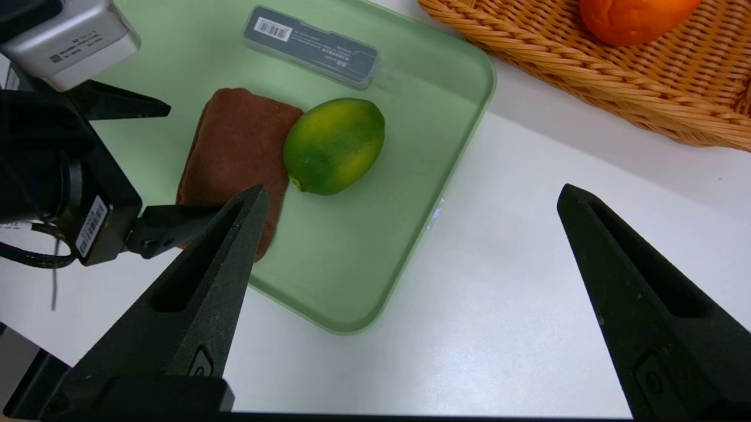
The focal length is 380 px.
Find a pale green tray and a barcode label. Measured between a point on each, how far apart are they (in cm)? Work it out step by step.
Pale green tray: pixel (327, 271), depth ≈ 32.3 cm
Barcode label: pixel (274, 30), depth ≈ 33.9 cm
Difference in the image plane ≈ 21.9 cm
Depth difference = 33.9 − 32.3 = 1.6 cm
Total distance = √(difference in the image plane² + depth difference²) = √(21.9² + 1.6²) = 22.0 cm
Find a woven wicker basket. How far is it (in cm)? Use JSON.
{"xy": [629, 75], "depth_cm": 23.5}
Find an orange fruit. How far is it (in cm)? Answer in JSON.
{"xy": [626, 22], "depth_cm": 27.2}
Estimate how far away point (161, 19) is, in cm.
36.9
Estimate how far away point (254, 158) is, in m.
0.287
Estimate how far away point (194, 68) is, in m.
0.359
